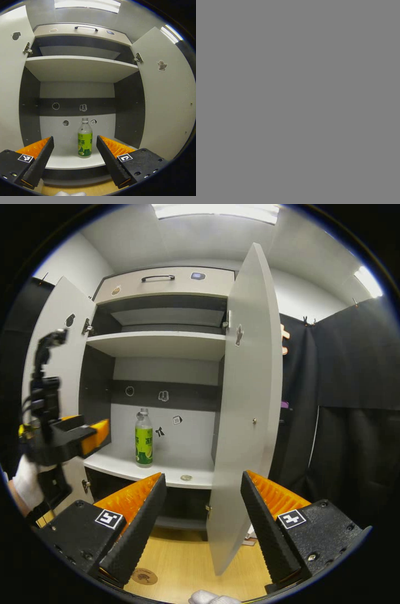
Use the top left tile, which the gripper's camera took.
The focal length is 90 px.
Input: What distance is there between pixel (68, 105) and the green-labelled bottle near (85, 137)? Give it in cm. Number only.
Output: 25.3
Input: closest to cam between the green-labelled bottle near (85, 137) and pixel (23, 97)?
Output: pixel (23, 97)
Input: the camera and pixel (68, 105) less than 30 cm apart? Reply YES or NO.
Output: NO
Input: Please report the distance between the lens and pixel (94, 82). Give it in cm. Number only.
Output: 55.7
